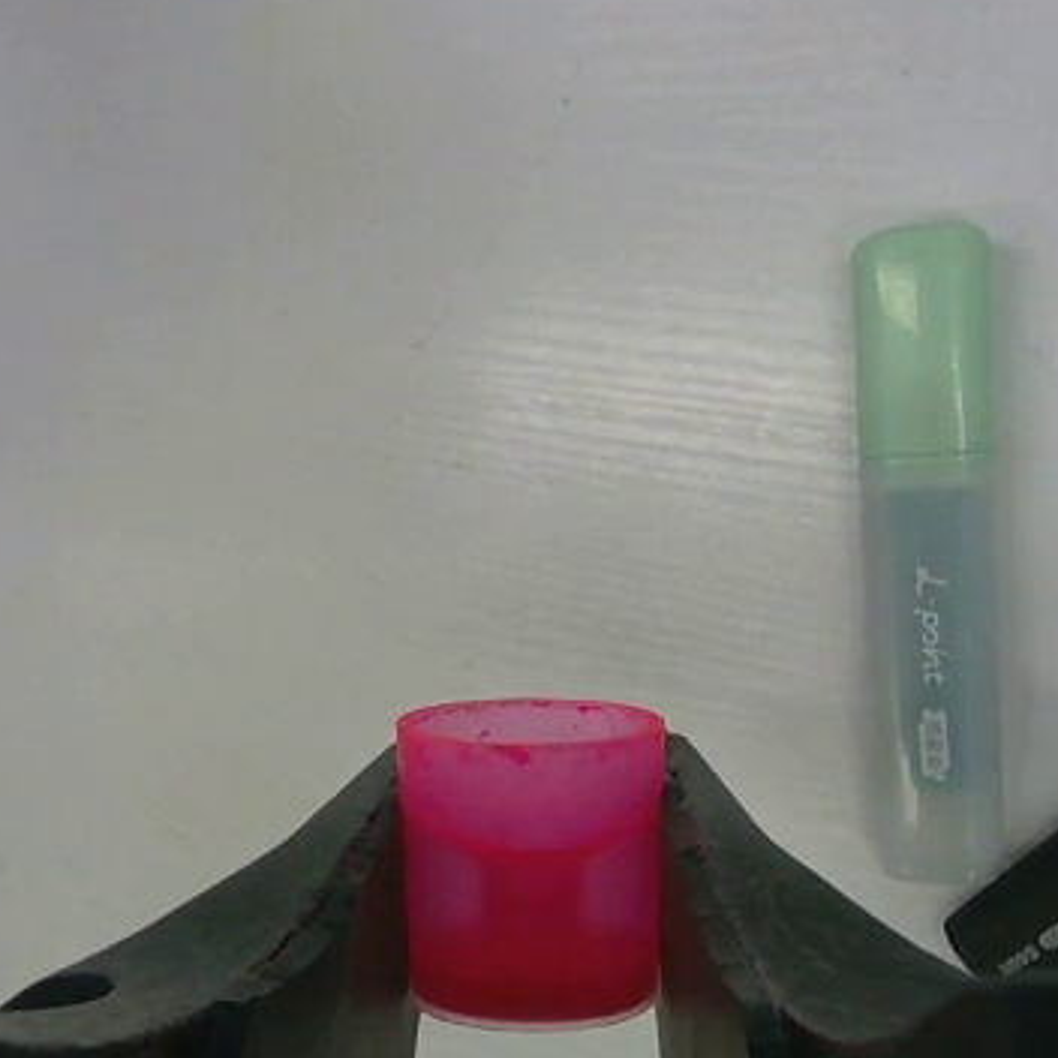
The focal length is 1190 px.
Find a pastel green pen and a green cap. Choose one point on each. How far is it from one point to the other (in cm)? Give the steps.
Pastel green pen: at (927, 422), depth ~ 20.7 cm
Green cap: at (921, 272), depth ~ 20.5 cm
Difference in the image plane ~ 2.6 cm
Depth difference = 20.7 - 20.5 = 0.2 cm
Straight-line distance = sqrt(difference in the image plane**2 + depth difference**2) = sqrt(2.6**2 + 0.2**2) = 2.6 cm
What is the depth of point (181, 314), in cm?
28.1
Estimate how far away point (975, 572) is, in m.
0.210
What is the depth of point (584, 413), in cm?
24.5
